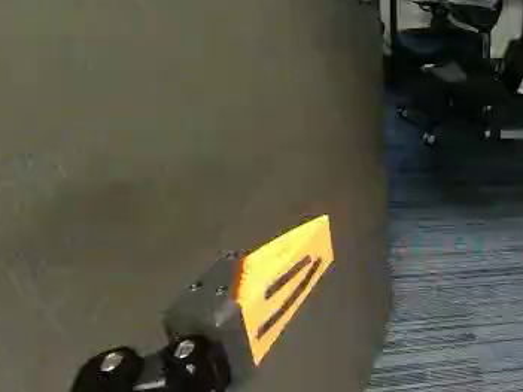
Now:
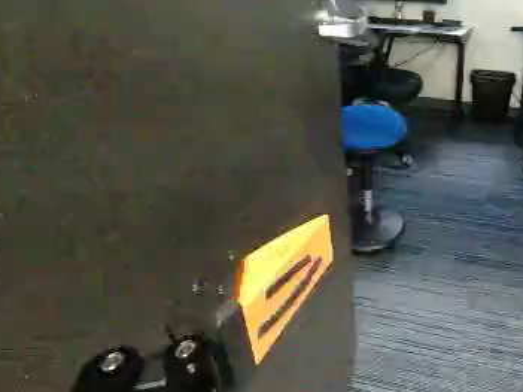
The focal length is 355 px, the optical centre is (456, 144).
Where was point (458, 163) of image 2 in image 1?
hidden
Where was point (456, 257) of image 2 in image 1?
hidden
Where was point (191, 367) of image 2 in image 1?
on the gripper
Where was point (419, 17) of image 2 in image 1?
out of view
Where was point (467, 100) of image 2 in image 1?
hidden
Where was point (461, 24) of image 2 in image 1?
out of view
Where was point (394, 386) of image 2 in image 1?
hidden
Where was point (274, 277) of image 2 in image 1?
on the gripper
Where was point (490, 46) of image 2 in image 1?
out of view
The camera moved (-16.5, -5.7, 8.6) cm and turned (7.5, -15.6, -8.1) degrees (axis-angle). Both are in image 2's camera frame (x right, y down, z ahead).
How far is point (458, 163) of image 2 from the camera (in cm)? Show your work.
Same point in image 1: hidden, so can't triangulate
Depth by eye ≈ 231.9 cm
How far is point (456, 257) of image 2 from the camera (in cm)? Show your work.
Same point in image 1: hidden, so can't triangulate
Depth by eye ≈ 153.5 cm
